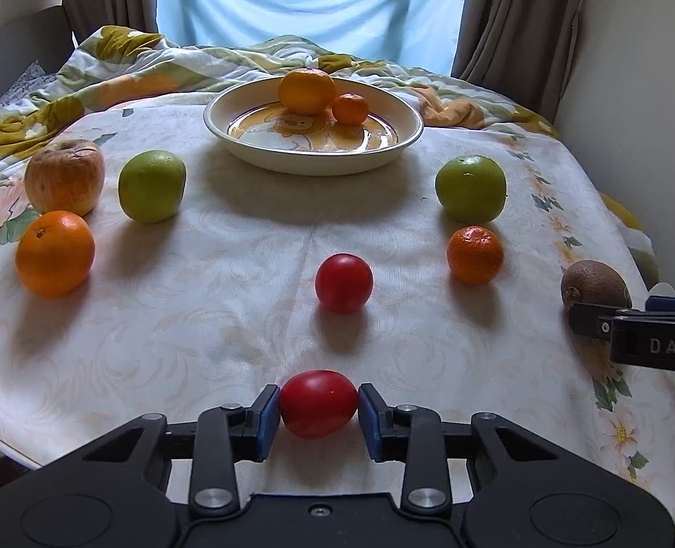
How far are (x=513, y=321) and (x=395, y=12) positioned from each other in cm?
148.8

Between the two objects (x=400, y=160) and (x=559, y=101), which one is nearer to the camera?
(x=400, y=160)

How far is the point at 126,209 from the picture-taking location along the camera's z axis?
0.684ft

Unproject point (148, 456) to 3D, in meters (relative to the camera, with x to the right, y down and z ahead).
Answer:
(-0.043, 0.041, 0.067)

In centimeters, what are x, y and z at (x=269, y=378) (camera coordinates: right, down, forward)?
(-3.2, 5.0, 16.4)

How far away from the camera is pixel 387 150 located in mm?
255

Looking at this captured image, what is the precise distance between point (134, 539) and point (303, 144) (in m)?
0.308

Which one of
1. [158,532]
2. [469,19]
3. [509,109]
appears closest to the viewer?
[158,532]

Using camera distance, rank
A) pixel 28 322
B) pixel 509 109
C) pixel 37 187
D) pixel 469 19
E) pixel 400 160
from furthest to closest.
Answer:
pixel 469 19
pixel 509 109
pixel 400 160
pixel 37 187
pixel 28 322

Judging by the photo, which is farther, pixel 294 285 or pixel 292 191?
pixel 292 191

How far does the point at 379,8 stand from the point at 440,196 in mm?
1394

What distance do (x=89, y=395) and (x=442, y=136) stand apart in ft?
1.275

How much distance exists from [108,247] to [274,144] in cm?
16.2

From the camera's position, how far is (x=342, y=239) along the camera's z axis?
0.767 ft

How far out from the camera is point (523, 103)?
3.990 feet

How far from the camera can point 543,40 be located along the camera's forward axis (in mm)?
999

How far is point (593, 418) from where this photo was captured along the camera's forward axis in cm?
16.2

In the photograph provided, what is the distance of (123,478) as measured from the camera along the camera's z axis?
5.5cm

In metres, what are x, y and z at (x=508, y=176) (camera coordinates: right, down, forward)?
(0.172, -0.101, 0.326)

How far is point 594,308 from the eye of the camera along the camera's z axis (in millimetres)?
171

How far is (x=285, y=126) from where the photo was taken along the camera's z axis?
1.076ft

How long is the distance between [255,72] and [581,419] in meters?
0.997
